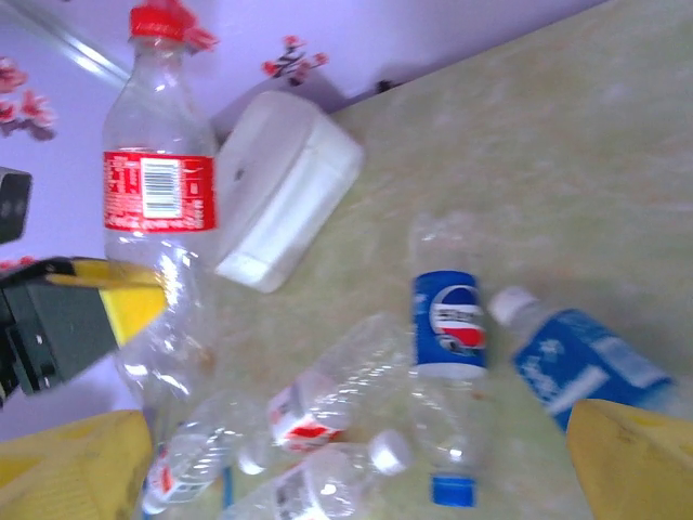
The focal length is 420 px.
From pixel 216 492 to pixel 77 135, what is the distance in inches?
23.85

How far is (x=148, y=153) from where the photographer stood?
0.794ft

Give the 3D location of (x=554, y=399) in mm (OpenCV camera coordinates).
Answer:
(126, 85, 257)

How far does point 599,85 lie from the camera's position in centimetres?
38.1

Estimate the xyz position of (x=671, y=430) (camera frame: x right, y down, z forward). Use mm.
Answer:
(57, 30, 73)

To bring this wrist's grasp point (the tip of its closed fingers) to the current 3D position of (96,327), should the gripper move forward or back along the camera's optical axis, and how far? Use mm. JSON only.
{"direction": "forward", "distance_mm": 140}

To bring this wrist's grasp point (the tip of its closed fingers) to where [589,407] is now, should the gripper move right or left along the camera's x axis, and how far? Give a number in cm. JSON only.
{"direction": "right", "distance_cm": 4.7}

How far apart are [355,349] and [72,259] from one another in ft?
0.754

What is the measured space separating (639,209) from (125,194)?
0.360 m

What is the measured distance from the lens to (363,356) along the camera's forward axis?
0.371 meters

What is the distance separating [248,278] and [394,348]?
0.793 ft

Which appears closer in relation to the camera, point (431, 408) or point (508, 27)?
point (431, 408)

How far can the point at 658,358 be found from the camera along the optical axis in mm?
275

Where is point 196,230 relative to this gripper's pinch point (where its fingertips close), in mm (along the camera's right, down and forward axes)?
(-97, -55, 169)

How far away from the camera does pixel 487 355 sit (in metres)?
0.354

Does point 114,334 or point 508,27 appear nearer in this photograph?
point 114,334

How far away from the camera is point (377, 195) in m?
0.528

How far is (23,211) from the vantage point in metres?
0.259

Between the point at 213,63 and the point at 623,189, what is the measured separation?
2.004 ft

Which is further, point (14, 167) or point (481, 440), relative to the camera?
point (14, 167)

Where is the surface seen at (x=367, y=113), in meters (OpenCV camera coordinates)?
(0.026, -0.214, 0.611)

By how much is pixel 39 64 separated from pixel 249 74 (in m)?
0.336

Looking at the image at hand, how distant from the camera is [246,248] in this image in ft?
1.738

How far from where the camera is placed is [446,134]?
486 millimetres

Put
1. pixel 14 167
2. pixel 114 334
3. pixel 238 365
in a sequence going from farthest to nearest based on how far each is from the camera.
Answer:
pixel 14 167, pixel 238 365, pixel 114 334

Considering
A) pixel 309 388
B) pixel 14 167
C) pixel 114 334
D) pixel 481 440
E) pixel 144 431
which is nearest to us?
pixel 144 431

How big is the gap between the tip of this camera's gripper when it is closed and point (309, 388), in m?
0.312
